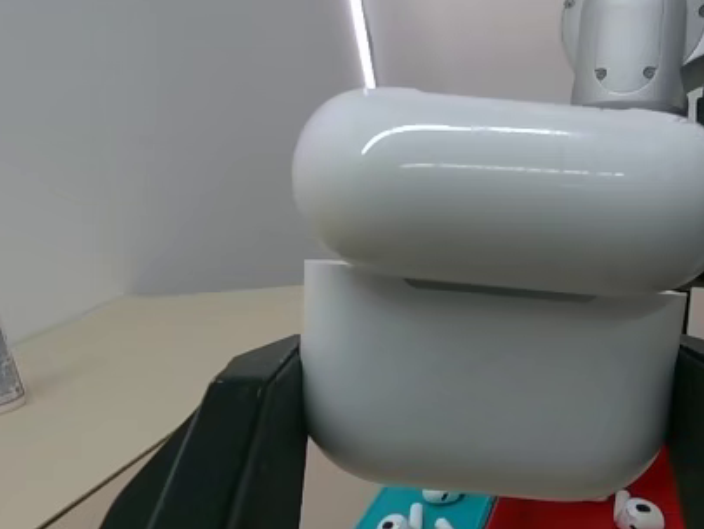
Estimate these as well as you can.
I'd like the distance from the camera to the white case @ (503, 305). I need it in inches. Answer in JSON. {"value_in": 3}
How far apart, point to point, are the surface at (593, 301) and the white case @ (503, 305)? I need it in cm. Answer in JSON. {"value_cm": 1}
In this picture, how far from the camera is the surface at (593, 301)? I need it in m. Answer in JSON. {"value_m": 0.08}
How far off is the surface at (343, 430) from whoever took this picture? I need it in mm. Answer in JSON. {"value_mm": 91}
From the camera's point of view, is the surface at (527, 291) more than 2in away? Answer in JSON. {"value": true}
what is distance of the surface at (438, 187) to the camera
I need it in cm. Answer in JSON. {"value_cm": 7}
